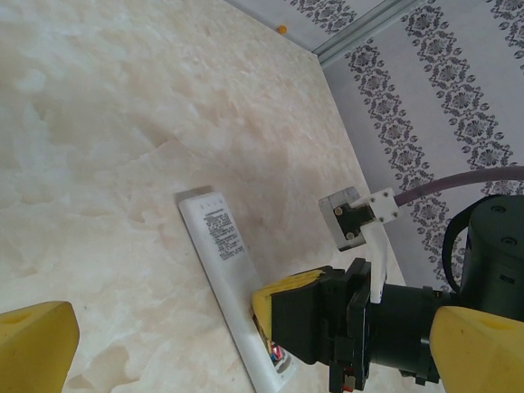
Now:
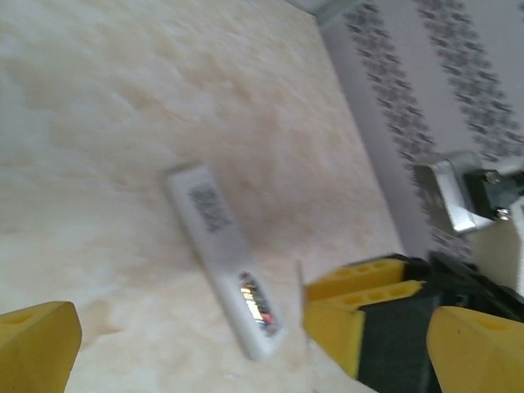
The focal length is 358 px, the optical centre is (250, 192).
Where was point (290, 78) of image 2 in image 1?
[297, 115]
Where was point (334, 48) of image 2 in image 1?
[336, 86]
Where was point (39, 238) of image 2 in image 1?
[58, 280]
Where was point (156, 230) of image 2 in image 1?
[173, 270]
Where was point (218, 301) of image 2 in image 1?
[233, 345]
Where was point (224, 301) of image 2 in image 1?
[240, 345]
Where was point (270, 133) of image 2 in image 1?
[280, 169]
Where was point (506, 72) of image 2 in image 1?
[504, 115]
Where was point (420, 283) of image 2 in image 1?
moved
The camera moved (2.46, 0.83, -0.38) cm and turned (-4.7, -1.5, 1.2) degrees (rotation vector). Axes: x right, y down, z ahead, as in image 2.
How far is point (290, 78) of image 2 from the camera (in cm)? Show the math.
Same point in image 1: (297, 115)
Lens distortion: small
With the camera's turn undone = (297, 115) rotated by (4.7, 1.5, -1.2) degrees = (306, 82)
Parallax in x = 306 - 290 = 16 px
Pixels from centre = 306 - 250 = 56 px
Depth = (focal length * move right - pixels from centre * move ahead) / parallax = (358 * 2.46 - 56 * (-0.38)) / 16 = (880.68 - (-21.28)) / 16 = 901.96 / 16 = 56.4 cm
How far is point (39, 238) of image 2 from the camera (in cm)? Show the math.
Same point in image 1: (58, 280)
Lens distortion: small
With the camera's turn undone = (58, 280) rotated by (4.7, 1.5, -1.2) degrees = (75, 252)
Parallax in x = 75 - 39 = 36 px
Pixels from centre = 75 - 250 = -175 px
Depth = (focal length * move right - pixels from centre * move ahead) / parallax = (358 * 2.46 - (-175) * (-0.38)) / 36 = (880.68 - 66.5) / 36 = 814.18 / 36 = 22.6 cm
